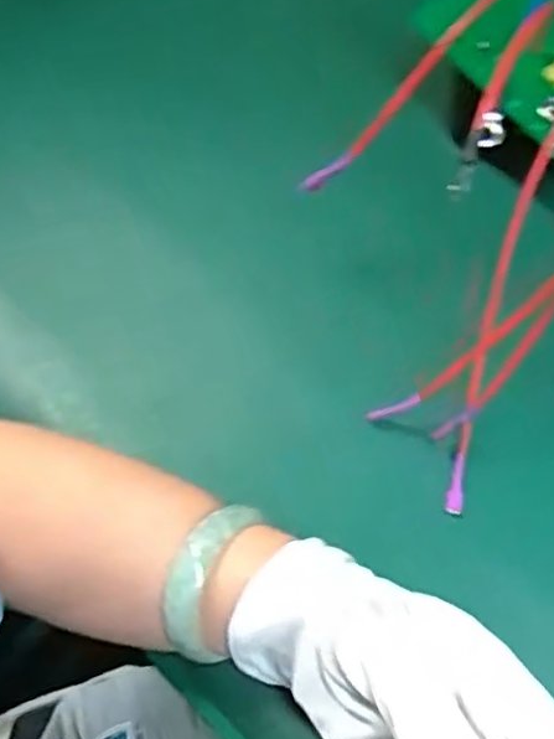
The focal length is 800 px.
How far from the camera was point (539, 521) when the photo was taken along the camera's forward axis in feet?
1.30

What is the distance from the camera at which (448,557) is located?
15.72 inches

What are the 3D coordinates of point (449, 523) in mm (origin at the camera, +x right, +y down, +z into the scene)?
(90, 81, 400)

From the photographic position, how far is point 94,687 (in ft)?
1.68

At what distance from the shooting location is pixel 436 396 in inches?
15.26

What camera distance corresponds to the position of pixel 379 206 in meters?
0.50

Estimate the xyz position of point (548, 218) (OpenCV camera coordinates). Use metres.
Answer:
(0.149, -0.079, 0.439)

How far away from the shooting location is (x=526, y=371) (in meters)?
0.40

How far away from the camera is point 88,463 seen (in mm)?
357

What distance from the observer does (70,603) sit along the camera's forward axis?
13.63 inches

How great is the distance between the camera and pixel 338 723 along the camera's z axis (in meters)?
0.28
